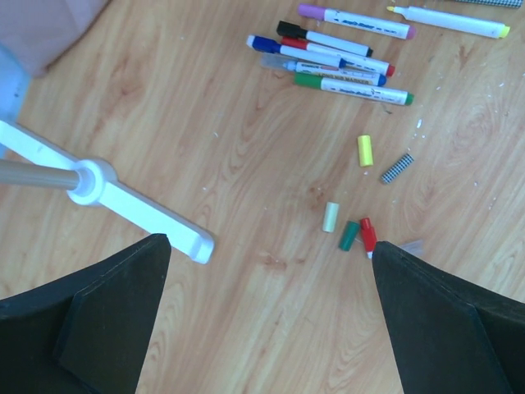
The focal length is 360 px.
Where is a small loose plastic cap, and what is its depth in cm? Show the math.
Pixel: (365, 150)
Edge pixels: (364, 134), (366, 166)
Apparent size = √((366 - 364)² + (166 - 134)²) = 32 px
Real size ≈ 3.2 cm
Depth = focal length · real size / apparent size = 360 · 3.2 / 32 = 36.0 cm
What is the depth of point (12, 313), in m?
0.067
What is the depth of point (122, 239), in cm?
45.0
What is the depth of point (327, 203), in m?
0.371
